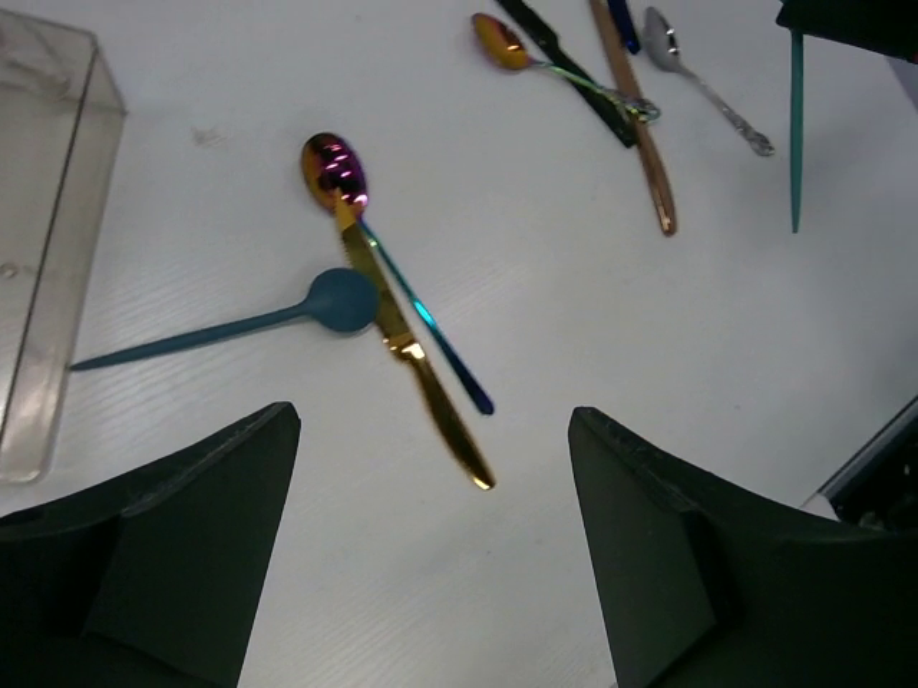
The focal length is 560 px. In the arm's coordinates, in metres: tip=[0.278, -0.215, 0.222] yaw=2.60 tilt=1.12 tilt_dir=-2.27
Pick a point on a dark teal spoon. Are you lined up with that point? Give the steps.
Dark teal spoon: at (337, 301)
Where the gripper would land, going straight down: (341, 449)
Offset right in the image ≈ -0.009 m
Offset up in the image ≈ 0.086 m
Image right, in the arm's axes = (cos(yaw), sin(yaw)) = (cos(2.60), sin(2.60)) = (-0.857, 0.516)
Image up, in the arm's axes = (-sin(yaw), cos(yaw)) = (-0.516, -0.857)
Move = offset right · image right + offset up · image up = -0.009 · (-0.857, 0.516) + 0.086 · (-0.516, -0.857) = (-0.037, -0.078) m
Goal = tip + move = (0.278, -0.215) + (-0.037, -0.078) = (0.241, -0.293) m
Length of the move = √((-0.037)² + (-0.078)²) = 0.086 m
Lined up (within 0.02 m)? 0.086 ≥ 0.02, so no
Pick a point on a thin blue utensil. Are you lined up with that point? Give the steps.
Thin blue utensil: at (438, 341)
Where the gripper would land, going straight down: (341, 449)
Offset right in the image ≈ 0.059 m
Offset up in the image ≈ 0.069 m
Image right, in the arm's axes = (cos(yaw), sin(yaw)) = (cos(2.60), sin(2.60)) = (-0.857, 0.516)
Image up, in the arm's axes = (-sin(yaw), cos(yaw)) = (-0.516, -0.857)
Move = offset right · image right + offset up · image up = 0.059 · (-0.857, 0.516) + 0.069 · (-0.516, -0.857) = (-0.086, -0.029) m
Goal = tip + move = (0.278, -0.215) + (-0.086, -0.029) = (0.192, -0.244) m
Length of the move = √((-0.086)² + (-0.029)²) = 0.091 m
Lined up (within 0.02 m)? 0.091 ≥ 0.02, so no
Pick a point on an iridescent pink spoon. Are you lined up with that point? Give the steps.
Iridescent pink spoon: at (333, 169)
Where the gripper would land, going straight down: (341, 449)
Offset right in the image ≈ -0.016 m
Offset up in the image ≈ 0.167 m
Image right, in the arm's axes = (cos(yaw), sin(yaw)) = (cos(2.60), sin(2.60)) = (-0.857, 0.516)
Image up, in the arm's axes = (-sin(yaw), cos(yaw)) = (-0.516, -0.857)
Move = offset right · image right + offset up · image up = -0.016 · (-0.857, 0.516) + 0.167 · (-0.516, -0.857) = (-0.072, -0.151) m
Goal = tip + move = (0.278, -0.215) + (-0.072, -0.151) = (0.206, -0.366) m
Length of the move = √((-0.072)² + (-0.151)²) = 0.167 m
Lined up (within 0.02 m)? 0.167 ≥ 0.02, so no
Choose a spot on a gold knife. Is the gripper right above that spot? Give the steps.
Gold knife: at (420, 370)
Where the gripper would land, going straight down: (341, 449)
Offset right in the image ≈ 0.047 m
Offset up in the image ≈ 0.050 m
Image right, in the arm's axes = (cos(yaw), sin(yaw)) = (cos(2.60), sin(2.60)) = (-0.857, 0.516)
Image up, in the arm's axes = (-sin(yaw), cos(yaw)) = (-0.516, -0.857)
Move = offset right · image right + offset up · image up = 0.047 · (-0.857, 0.516) + 0.050 · (-0.516, -0.857) = (-0.066, -0.019) m
Goal = tip + move = (0.278, -0.215) + (-0.066, -0.019) = (0.212, -0.234) m
Length of the move = √((-0.066)² + (-0.019)²) = 0.069 m
Lined up (within 0.02 m)? 0.069 ≥ 0.02, so no
